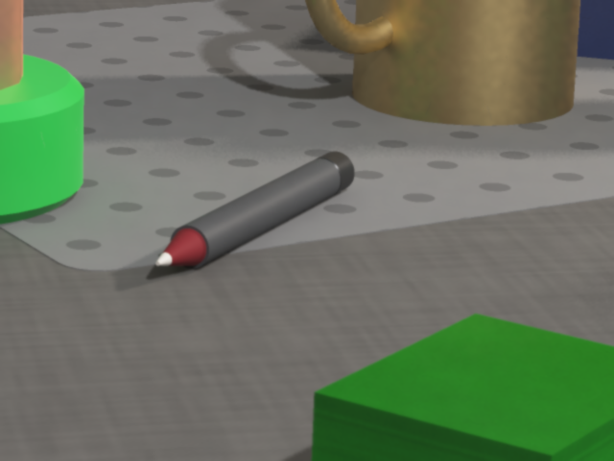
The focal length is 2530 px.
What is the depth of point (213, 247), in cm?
68.6
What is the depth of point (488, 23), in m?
0.841
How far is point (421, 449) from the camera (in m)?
0.502
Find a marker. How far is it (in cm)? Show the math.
Pixel: (257, 211)
Edge pixels: (244, 194), (263, 231)
Size in the image = √((263 − 244)² + (231 − 194)²) = 42 px
Physical size ≈ 1.2 cm
Distance = focal length × physical size ÷ size in the image = 2530 × 1.2 ÷ 42 = 72.3 cm
